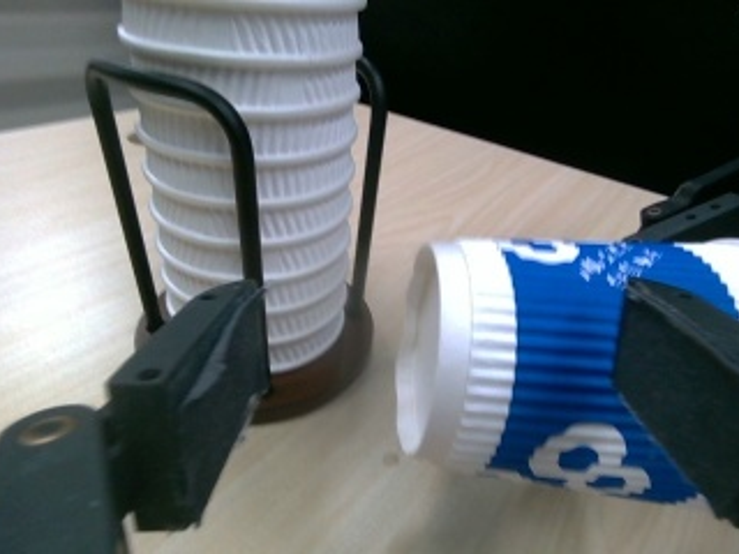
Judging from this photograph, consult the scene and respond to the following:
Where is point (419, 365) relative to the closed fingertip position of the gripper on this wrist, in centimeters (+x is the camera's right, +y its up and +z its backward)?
(-0.1, -1.7, -2.6)

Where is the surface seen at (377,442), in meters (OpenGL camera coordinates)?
(0.003, -0.066, -0.200)

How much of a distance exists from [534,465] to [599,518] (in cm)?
9.0

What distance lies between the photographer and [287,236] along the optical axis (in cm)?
17.8

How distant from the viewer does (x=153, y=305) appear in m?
0.221

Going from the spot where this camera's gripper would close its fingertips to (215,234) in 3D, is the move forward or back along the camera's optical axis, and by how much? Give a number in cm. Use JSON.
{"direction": "forward", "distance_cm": 5.9}

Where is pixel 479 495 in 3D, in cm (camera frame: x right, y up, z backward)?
(4.1, -8.0, -18.2)

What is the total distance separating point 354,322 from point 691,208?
0.149 metres

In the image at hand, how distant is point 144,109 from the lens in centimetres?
16.3

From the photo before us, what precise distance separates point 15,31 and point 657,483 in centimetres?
177.7

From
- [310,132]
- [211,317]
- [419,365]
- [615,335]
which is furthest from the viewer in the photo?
[310,132]

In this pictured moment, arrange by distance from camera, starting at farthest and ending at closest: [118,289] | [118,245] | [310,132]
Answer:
1. [118,245]
2. [118,289]
3. [310,132]

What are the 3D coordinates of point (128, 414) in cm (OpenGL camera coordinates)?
(-3.1, -1.8, -6.5)

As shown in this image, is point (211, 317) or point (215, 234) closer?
point (211, 317)

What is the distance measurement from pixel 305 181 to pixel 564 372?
105mm

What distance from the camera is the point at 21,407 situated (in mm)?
201

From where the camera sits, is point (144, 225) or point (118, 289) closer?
point (118, 289)

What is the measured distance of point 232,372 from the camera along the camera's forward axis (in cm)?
8.4

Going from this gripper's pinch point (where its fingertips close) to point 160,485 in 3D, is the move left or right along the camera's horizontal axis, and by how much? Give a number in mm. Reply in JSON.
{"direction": "left", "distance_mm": 43}

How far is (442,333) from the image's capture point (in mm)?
108

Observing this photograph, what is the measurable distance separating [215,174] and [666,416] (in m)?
0.139

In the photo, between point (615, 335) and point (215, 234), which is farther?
point (215, 234)

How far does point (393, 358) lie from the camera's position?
24.0cm

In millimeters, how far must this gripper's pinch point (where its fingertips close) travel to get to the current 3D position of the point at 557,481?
52

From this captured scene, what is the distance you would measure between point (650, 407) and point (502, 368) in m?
0.034

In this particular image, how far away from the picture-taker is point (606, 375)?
10.6 centimetres

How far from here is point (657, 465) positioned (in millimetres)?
111
